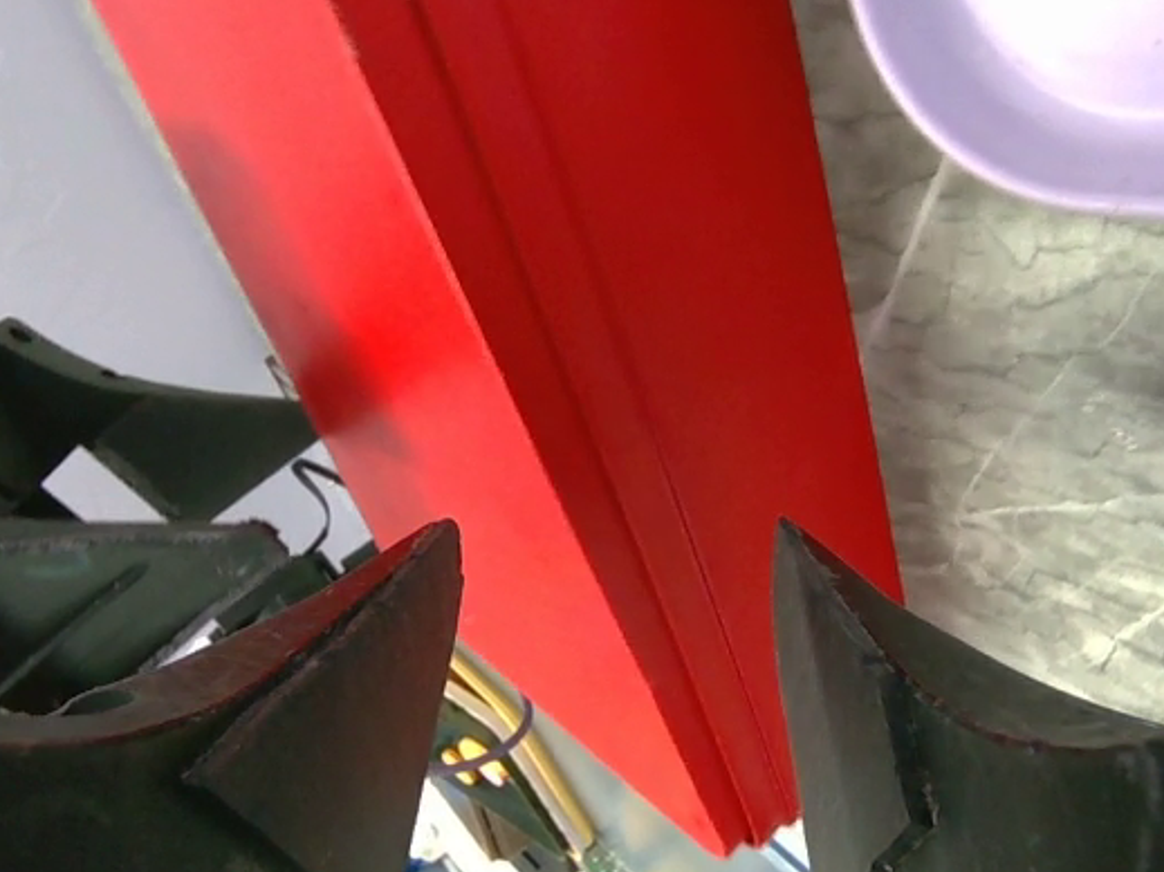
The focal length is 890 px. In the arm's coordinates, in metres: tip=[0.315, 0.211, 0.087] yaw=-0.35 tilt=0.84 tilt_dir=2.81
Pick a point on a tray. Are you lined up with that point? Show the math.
Tray: pixel (1126, 57)
Going straight down, the gripper lands at: (888, 337)
Error right in the image ≈ 0.023 m
Error up in the image ≈ 0.070 m
Image right, in the arm's axes = (cos(yaw), sin(yaw)) = (cos(-0.35), sin(-0.35)) = (0.939, -0.343)
Image up, in the arm's axes = (-sin(yaw), cos(yaw)) = (0.343, 0.939)
Move = error right × image right + error up × image up = 0.023 × (0.939, -0.343) + 0.070 × (0.343, 0.939) = (0.046, 0.058) m
New position = tip + move = (0.315, 0.211) + (0.046, 0.058) = (0.361, 0.269) m
Length of the move = √(0.046² + 0.058²) = 0.074 m
Lined up (within 0.02 m)? 0.074 ≥ 0.02, so no
